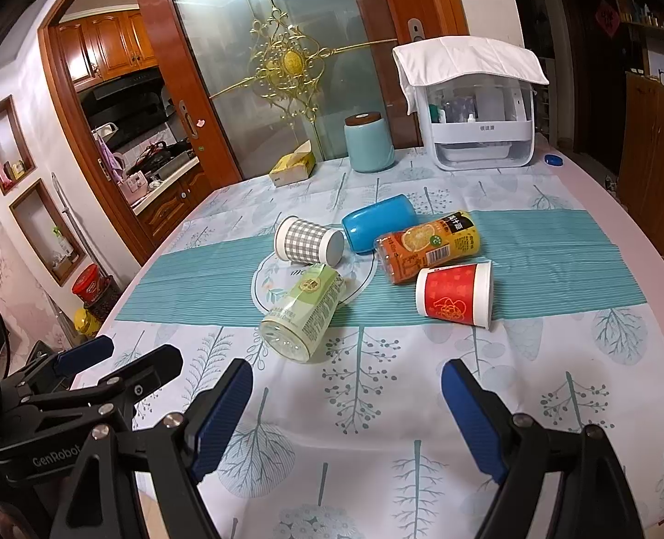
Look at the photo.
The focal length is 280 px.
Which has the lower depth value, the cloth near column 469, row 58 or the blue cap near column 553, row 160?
The cloth
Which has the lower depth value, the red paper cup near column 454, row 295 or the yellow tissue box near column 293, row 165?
The red paper cup
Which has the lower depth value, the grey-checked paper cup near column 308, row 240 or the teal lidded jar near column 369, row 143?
The grey-checked paper cup
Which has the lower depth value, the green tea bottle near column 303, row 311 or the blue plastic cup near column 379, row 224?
The green tea bottle
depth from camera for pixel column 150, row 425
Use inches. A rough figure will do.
11 inches
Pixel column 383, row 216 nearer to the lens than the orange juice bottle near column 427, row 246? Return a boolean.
False
